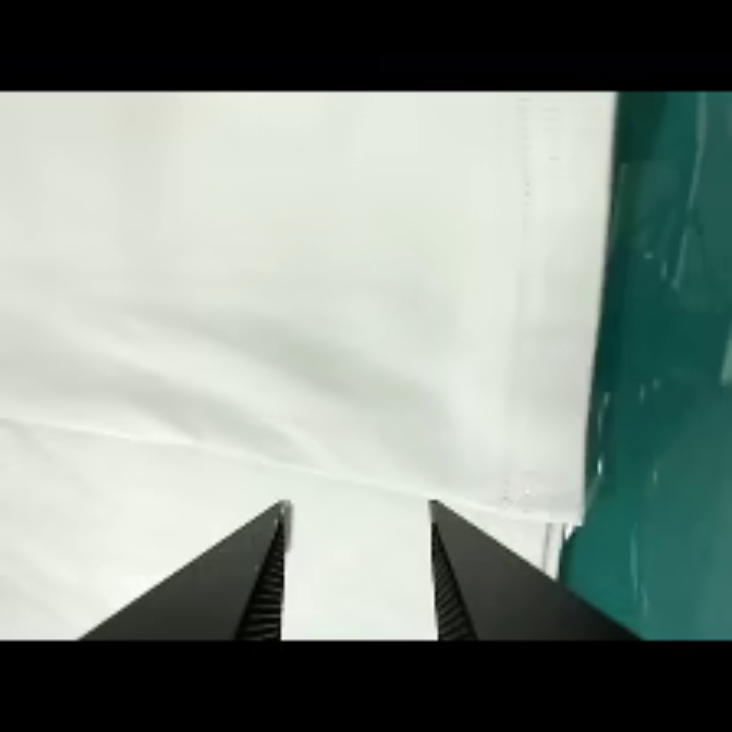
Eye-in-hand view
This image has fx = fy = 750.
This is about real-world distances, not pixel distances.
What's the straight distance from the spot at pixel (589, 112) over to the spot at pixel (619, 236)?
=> 3.4 centimeters
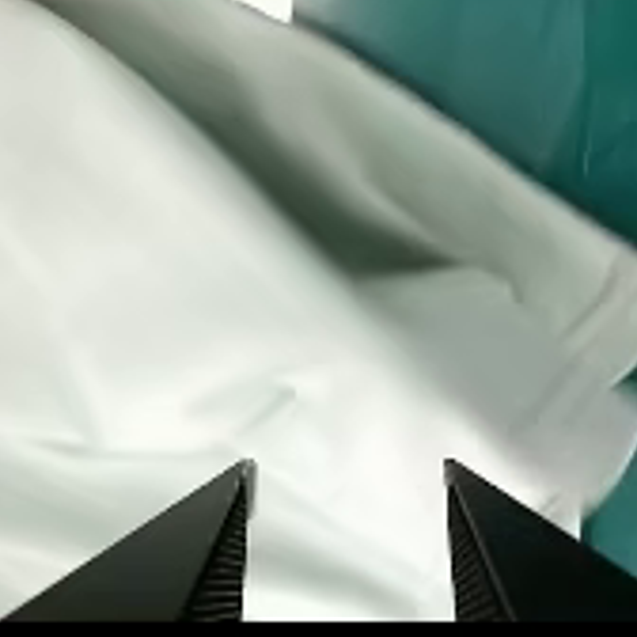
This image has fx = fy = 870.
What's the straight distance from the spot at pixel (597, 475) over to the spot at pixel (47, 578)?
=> 20.9 centimeters
